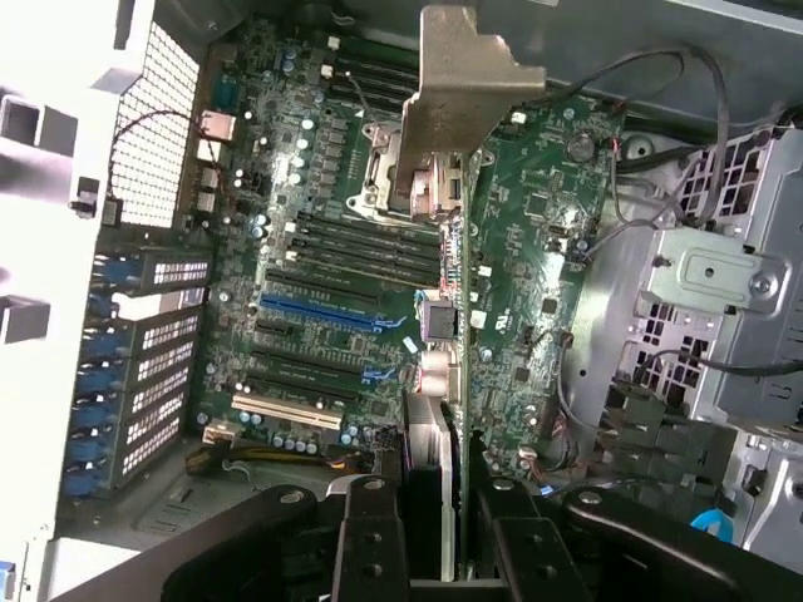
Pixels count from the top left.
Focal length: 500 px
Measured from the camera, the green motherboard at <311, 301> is 15.2 inches away.
